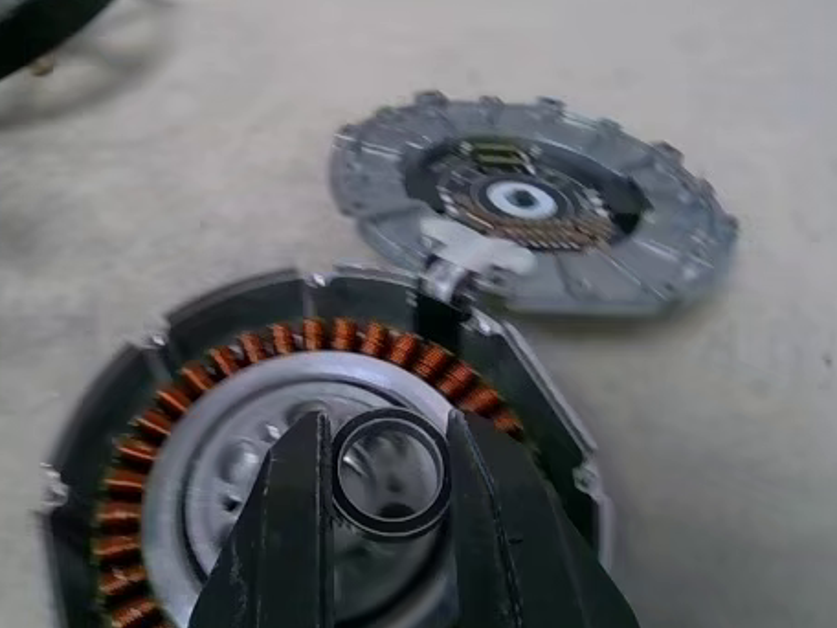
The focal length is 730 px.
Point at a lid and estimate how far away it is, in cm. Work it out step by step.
Pixel: (648, 241)
Edge pixels: (339, 132), (726, 277)
Apparent size = √((726 - 339)² + (277 - 132)²) = 413 px
True size ≈ 9.1 cm
Depth = focal length · true size / apparent size = 730 · 9.1 / 413 = 16.1 cm
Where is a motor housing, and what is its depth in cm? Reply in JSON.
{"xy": [100, 627], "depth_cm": 11.2}
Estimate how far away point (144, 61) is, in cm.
22.9
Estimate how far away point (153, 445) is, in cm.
12.4
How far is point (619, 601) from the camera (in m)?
0.068
